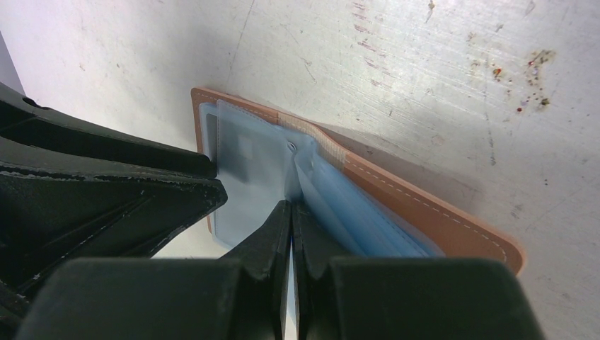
Q1. Find how much deeper point (129, 126) is than point (569, 248) in this image. (in centimeters)
A1. 16.1 cm

